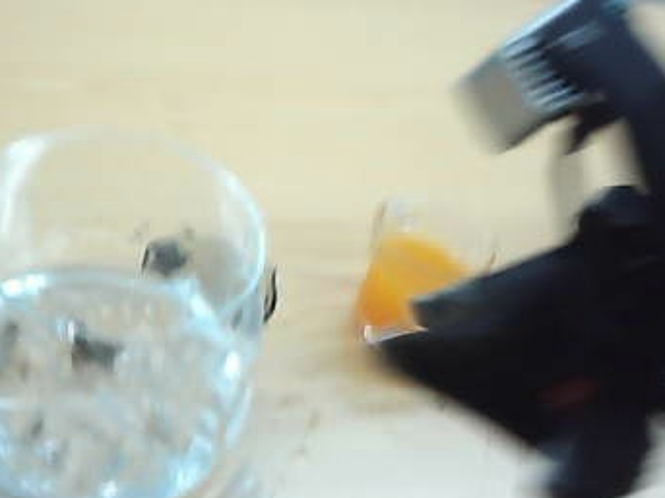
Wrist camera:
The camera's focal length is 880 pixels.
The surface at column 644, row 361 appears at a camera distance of 247 millimetres.
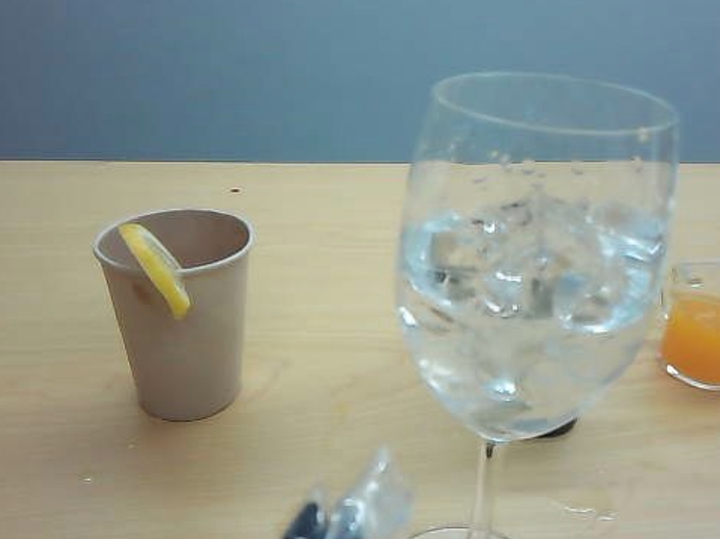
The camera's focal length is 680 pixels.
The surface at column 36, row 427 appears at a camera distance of 355 millimetres.
